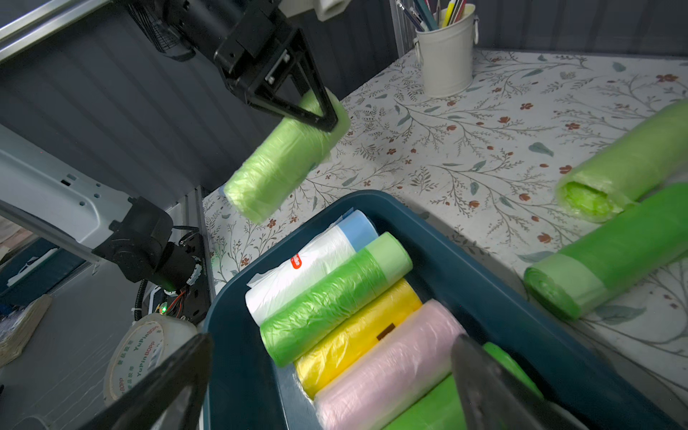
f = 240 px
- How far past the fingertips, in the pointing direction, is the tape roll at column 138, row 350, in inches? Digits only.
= 6
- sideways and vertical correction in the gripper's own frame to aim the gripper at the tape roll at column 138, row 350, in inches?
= 10 to the left and 8 down
